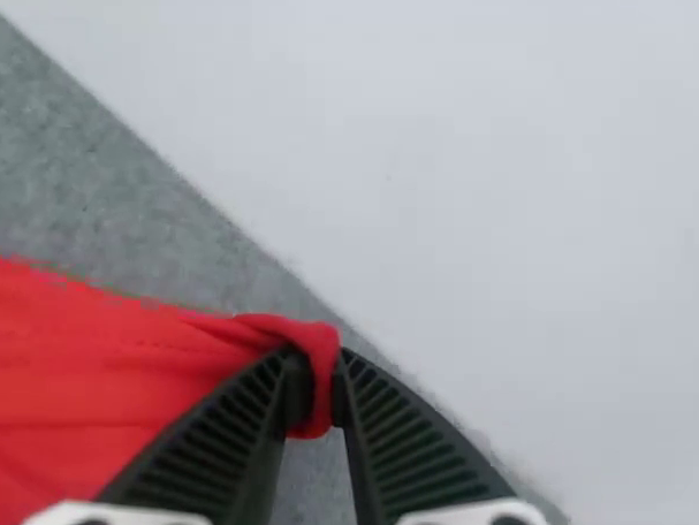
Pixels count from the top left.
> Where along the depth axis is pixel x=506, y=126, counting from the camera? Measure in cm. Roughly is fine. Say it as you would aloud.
thirty centimetres
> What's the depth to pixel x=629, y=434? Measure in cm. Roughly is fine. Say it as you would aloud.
forty-four centimetres
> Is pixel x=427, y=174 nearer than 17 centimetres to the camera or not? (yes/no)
no
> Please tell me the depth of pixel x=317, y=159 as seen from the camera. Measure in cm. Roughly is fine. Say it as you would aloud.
thirty-six centimetres
